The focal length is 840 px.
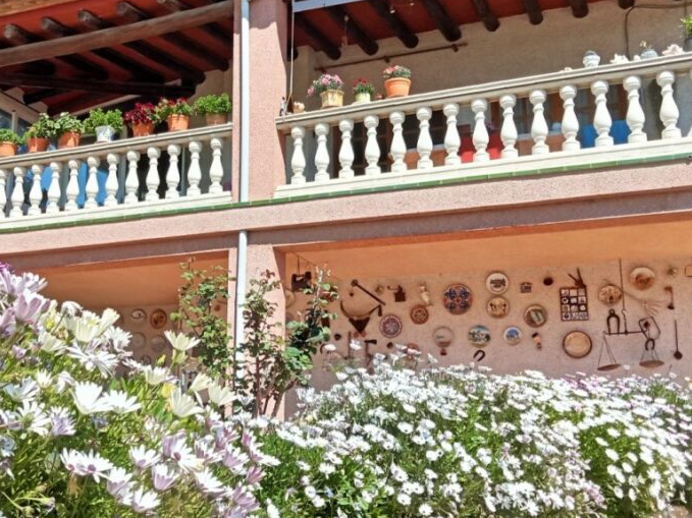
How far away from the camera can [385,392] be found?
483 cm

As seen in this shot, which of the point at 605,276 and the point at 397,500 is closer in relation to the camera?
the point at 397,500

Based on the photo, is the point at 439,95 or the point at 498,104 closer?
the point at 439,95

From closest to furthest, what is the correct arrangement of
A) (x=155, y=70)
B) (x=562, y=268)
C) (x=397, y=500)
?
(x=397, y=500), (x=562, y=268), (x=155, y=70)

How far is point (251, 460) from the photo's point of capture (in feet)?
8.19

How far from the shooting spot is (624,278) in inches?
340

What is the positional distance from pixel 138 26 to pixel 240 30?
135cm

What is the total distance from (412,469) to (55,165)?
559 cm

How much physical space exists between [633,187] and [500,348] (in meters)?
2.63

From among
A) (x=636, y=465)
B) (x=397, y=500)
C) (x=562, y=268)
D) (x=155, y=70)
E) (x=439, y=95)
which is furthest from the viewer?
(x=155, y=70)

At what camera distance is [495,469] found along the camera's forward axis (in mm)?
4752

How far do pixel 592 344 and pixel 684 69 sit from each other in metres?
2.84

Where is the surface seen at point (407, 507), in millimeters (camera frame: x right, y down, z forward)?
(307, 1286, 4465)

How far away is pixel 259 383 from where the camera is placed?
19.1 ft

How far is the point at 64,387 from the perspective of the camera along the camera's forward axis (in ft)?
6.03

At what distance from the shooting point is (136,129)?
28.6 feet

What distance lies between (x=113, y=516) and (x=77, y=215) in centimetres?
687

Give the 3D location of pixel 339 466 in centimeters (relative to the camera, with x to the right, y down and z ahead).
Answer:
(-4, 105, 430)

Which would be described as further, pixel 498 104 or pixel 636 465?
pixel 498 104

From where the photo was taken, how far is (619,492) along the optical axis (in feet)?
18.4

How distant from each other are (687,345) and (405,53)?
14.5ft

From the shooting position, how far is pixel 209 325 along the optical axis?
5.81m

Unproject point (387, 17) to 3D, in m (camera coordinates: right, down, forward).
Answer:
(0.44, -2.63, 9.24)
